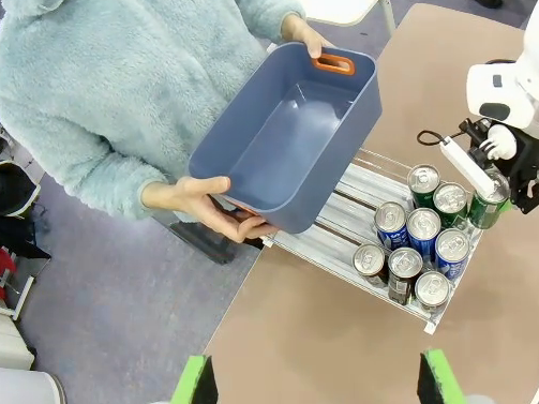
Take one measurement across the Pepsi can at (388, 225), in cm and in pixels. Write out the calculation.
Physical span ≈ 4.6 cm
Edge pixels: (376, 227), (406, 224)
Span in pixels = √((406 − 376)² + (227 − 224)²) = 30 px
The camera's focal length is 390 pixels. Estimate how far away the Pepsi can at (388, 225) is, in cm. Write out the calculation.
Distance = focal length × physical span / span in pixels = 390 × 4.6 / 30 = 59.8 cm
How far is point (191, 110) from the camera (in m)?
0.599
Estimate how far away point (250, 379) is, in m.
0.714
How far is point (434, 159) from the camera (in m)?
0.739
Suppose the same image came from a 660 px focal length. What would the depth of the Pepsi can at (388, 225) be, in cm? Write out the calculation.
Distance = focal length × physical span / span in pixels = 660 × 4.6 / 30 = 101.2 cm
